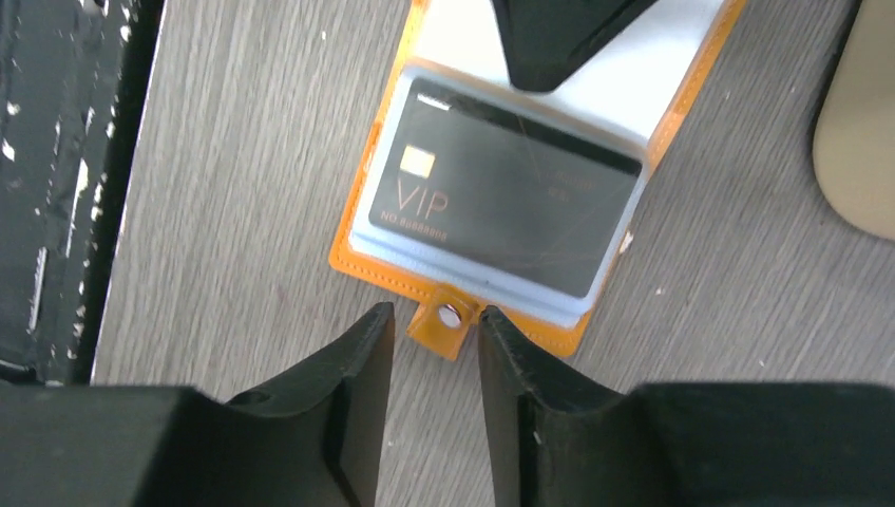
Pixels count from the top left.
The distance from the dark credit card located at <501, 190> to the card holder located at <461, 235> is 21mm.
